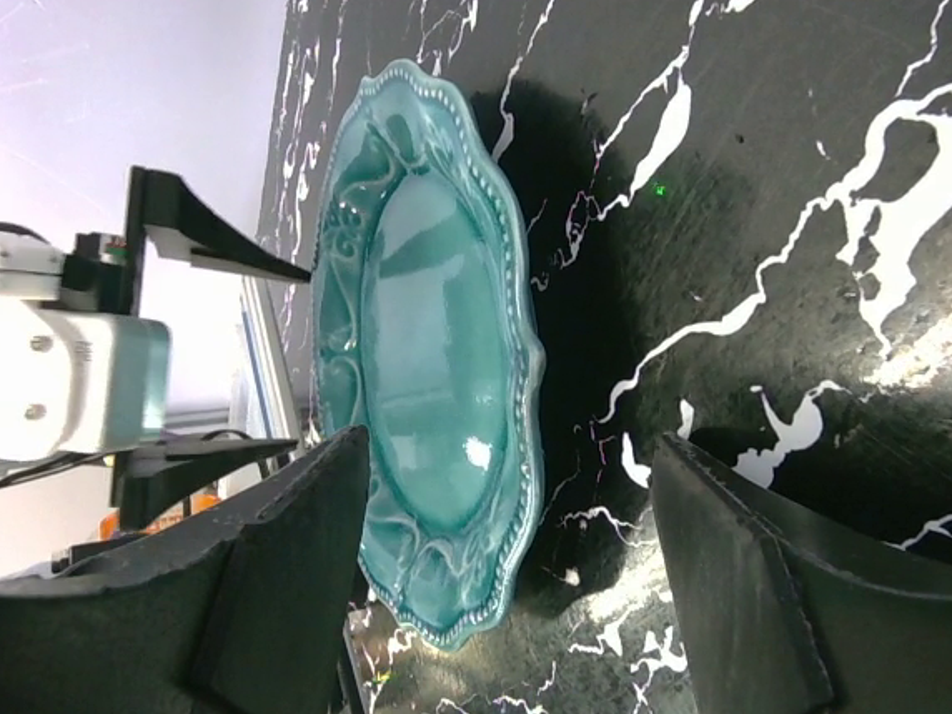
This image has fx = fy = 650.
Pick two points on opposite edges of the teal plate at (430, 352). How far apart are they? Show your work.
Actual size ~ 18.6 cm
Opposite edges: (416, 66), (443, 648)
Size in pixels = sqrt((443 - 416)**2 + (648 - 66)**2) = 583 px
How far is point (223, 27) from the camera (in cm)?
44.6
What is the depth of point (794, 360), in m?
0.12
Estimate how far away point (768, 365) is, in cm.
12.6
